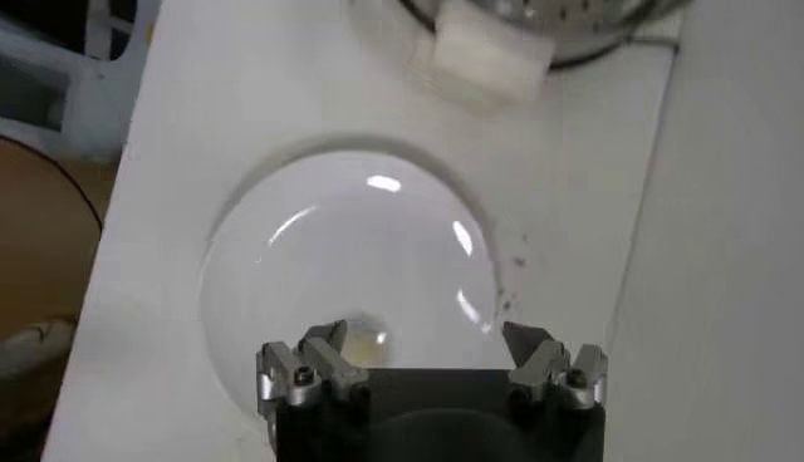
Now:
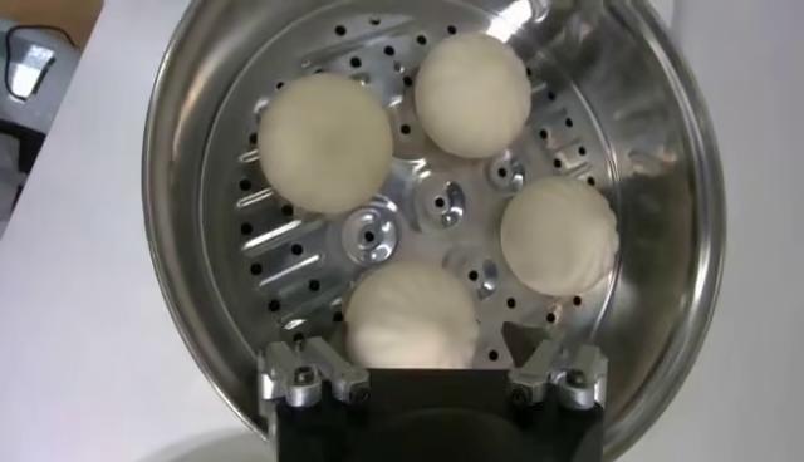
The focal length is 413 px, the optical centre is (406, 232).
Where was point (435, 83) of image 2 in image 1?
out of view
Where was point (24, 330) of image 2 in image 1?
[192, 46]
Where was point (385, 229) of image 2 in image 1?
out of view
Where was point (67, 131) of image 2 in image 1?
out of view
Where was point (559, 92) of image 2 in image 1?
out of view
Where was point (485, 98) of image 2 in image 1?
out of view
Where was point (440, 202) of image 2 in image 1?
out of view
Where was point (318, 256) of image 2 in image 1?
out of view
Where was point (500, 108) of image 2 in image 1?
out of view
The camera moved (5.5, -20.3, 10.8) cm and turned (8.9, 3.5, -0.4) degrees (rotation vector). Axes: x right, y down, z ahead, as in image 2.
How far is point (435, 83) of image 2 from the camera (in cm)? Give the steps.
Match in image 1: out of view, so can't triangulate
Depth by eye ≈ 23.9 cm
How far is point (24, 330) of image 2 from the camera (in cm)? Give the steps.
Match in image 1: (192, 46)
Lens distortion: small
With the camera's turn undone = (192, 46) rotated by (-8.9, -3.5, 0.4) degrees = (173, 112)
Shift in y = 112 - 330 = -218 px
Pixels from centre = 112 - 232 = -120 px
Depth = (focal length * move down - pixels from centre * move ahead) / shift = (413 * (-20.3) - (-120) * 10.8) / (-218) = (-8383.9 - (-1296)) / (-218) = -7087.9 / (-218) = 32.5 cm
